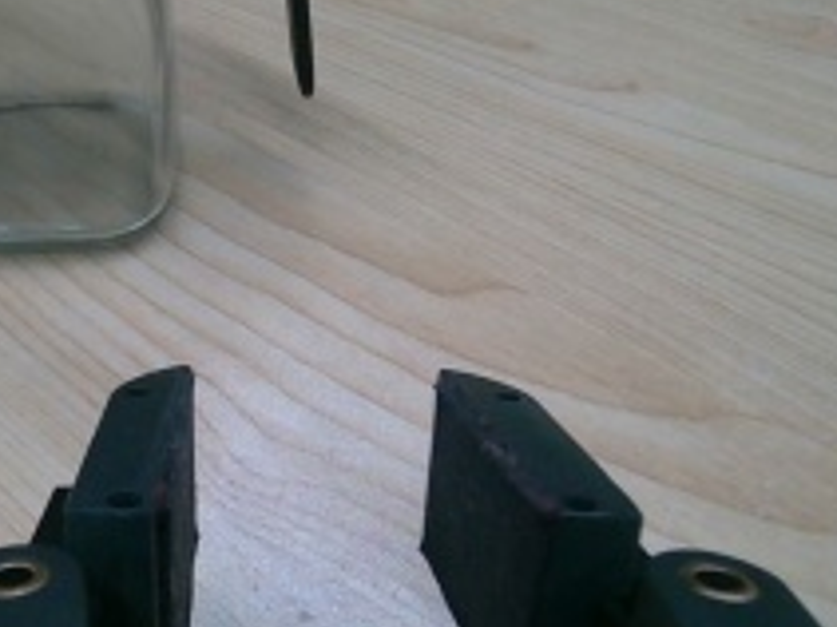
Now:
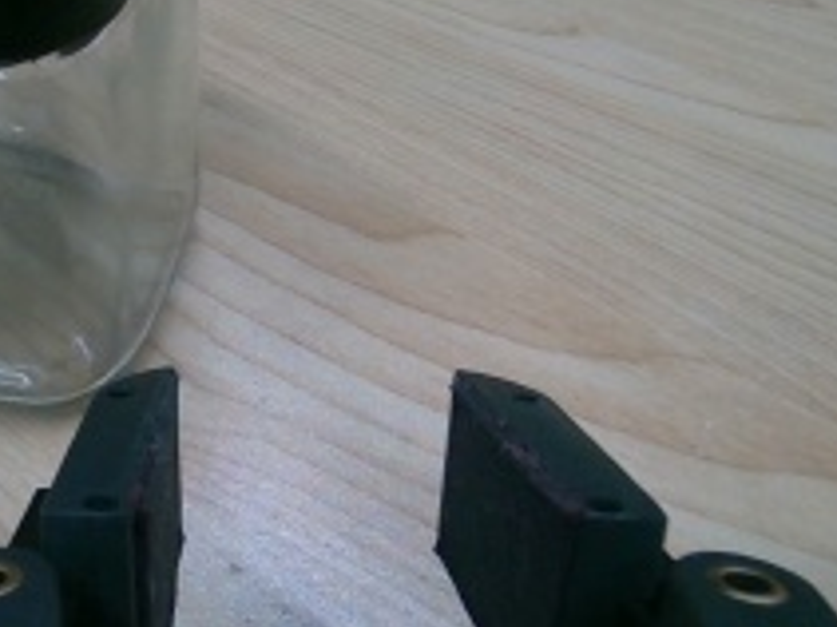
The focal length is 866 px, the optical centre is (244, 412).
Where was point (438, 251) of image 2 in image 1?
[500, 307]
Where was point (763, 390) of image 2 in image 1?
[825, 451]
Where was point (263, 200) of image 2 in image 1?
[330, 254]
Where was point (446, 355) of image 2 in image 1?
hidden
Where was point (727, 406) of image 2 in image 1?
[789, 466]
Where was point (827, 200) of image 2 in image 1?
out of view
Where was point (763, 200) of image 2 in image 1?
[824, 259]
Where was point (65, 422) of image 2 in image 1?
hidden
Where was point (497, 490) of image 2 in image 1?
on the gripper
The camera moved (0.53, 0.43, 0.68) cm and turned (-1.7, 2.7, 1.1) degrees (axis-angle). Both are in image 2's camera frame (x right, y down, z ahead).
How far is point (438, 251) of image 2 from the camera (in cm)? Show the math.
In image 1: (500, 307)
Lens distortion: small
Without the rotation = (500, 307) rotated by (1.7, -2.7, -1.1) degrees = (455, 278)
Parallax in y = 278 - 251 = 27 px
Pixels from centre = 278 - 412 = -134 px
Depth = (focal length × move down - pixels from centre × move ahead) / parallax = (866 × 0.43 - (-134) × 0.68) / 27 = (372.38 - (-91.12)) / 27 = 463.5 / 27 = 17.2 cm
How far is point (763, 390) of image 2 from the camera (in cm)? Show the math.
In image 1: (825, 451)
Lens distortion: small
Without the rotation = (825, 451) rotated by (1.7, -2.7, -1.1) degrees = (768, 414)
Parallax in y = 414 - 390 = 24 px
Pixels from centre = 414 - 412 = 2 px
Depth = (focal length × move down - pixels from centre × move ahead) / parallax = (866 × 0.43 - 2 × 0.68) / 24 = (372.38 - 1.36) / 24 = 371.02 / 24 = 15.5 cm
